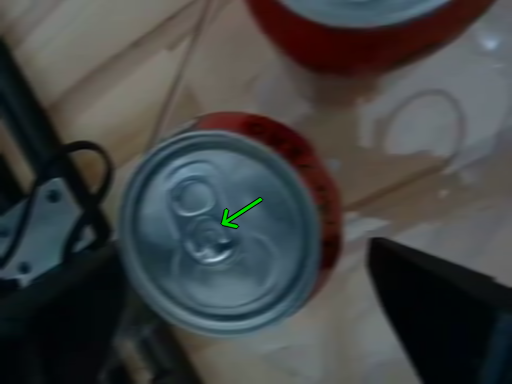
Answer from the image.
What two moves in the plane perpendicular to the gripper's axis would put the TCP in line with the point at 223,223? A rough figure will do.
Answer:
left 0.01 m, then up 0.02 m
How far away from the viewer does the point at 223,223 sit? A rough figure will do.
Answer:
0.09 m
